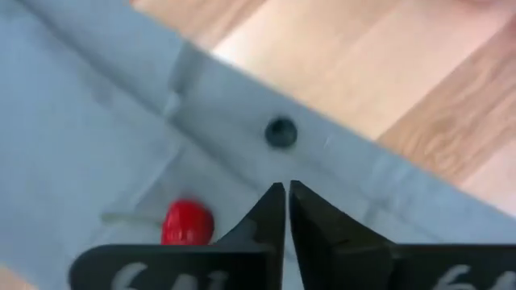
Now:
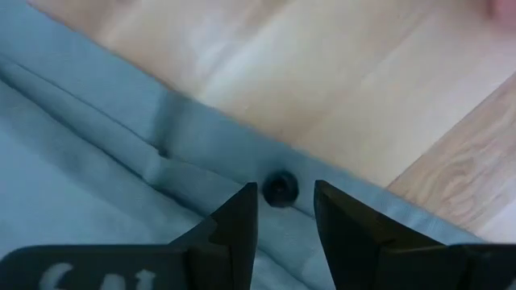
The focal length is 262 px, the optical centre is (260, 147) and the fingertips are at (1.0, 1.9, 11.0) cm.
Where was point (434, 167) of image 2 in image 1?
[418, 123]
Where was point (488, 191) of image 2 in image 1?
[467, 147]
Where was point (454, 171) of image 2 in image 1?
[436, 128]
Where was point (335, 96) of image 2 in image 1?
[329, 58]
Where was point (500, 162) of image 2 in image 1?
[476, 121]
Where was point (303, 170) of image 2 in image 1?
[302, 119]
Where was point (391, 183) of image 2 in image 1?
[381, 135]
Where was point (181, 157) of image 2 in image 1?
[196, 100]
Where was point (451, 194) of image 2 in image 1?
[435, 149]
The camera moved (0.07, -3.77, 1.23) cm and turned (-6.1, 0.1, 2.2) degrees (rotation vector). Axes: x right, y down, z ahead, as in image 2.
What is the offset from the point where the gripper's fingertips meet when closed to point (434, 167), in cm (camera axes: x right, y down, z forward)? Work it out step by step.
In image 1: (418, 123)
Lens distortion: small
With the camera's turn undone = (418, 123) rotated by (6.1, -0.1, -2.2) degrees = (418, 88)
Disparity in y = 88 − 167 = -79 px
Pixels from centre = 88 − 147 = -59 px
Depth = (focal length × move down − pixels from centre × move ahead) ÷ disparity = (262 × (-3.77) − (-59) × 1.23) ÷ (-79) = (-987.74 − (-72.57)) ÷ (-79) = -915.17 ÷ (-79) = 11.6 cm
Right of the camera = (x − centre x) × depth ÷ focal length = (434 − 260) × 11.6 ÷ 262 = 7.7 cm
Down from the camera = (y − centre y) × depth ÷ focal length = (167 − 147) × 11.6 ÷ 262 = 0.9 cm
From the fingertips = (right, down, depth) − fingertips = (7.7, 0.9, 11.6) − (1.0, 1.9, 11.0) = (6.7, -1.0, 0.6) cm
Is that point where the fingertips would close? no
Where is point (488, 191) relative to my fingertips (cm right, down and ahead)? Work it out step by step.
In image 1: (467, 147)
Lens distortion: small
With the camera's turn undone = (467, 147) rotated by (6.1, -0.1, -2.2) degrees = (467, 111)
Disparity in y = 111 − 191 = -80 px
Pixels from centre = 111 − 147 = -36 px
Depth = (focal length × move down − pixels from centre × move ahead) ÷ disparity = (262 × (-3.77) − (-36) × 1.23) ÷ (-80) = (-987.74 − (-44.28)) ÷ (-80) = -943.46 ÷ (-80) = 11.8 cm
Right of the camera = (x − centre x) × depth ÷ focal length = (488 − 260) × 11.8 ÷ 262 = 10.3 cm
Down from the camera = (y − centre y) × depth ÷ focal length = (191 − 147) × 11.8 ÷ 262 = 2.0 cm
From the fingertips = (right, down, depth) − fingertips = (10.3, 2.0, 11.8) − (1.0, 1.9, 11.0) = (9.3, 0.1, 0.8) cm
Is that point where the fingertips would close? no
